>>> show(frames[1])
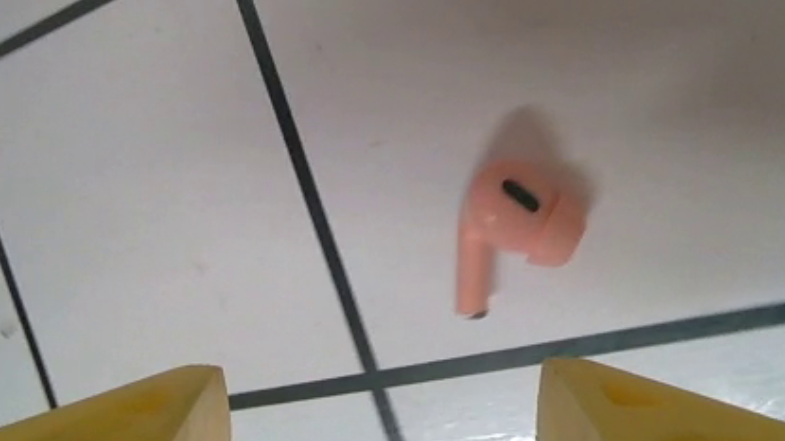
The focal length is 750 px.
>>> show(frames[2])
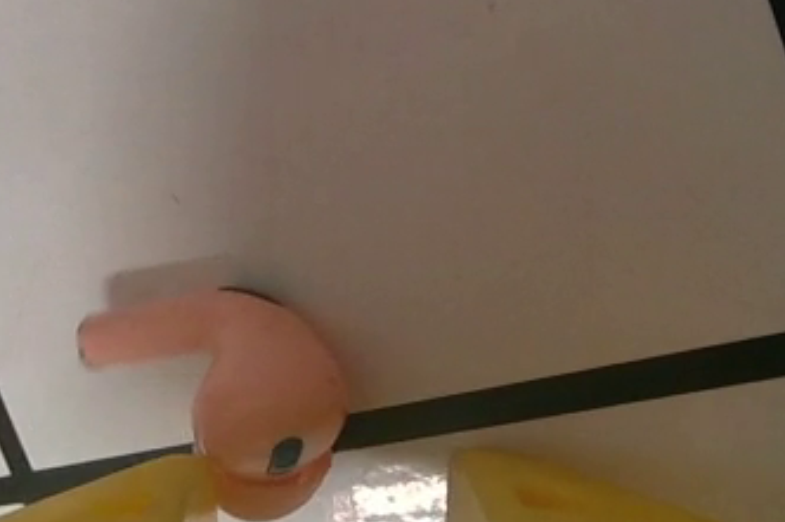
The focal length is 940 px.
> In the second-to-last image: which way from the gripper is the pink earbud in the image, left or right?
right
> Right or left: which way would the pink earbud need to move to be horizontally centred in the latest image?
right
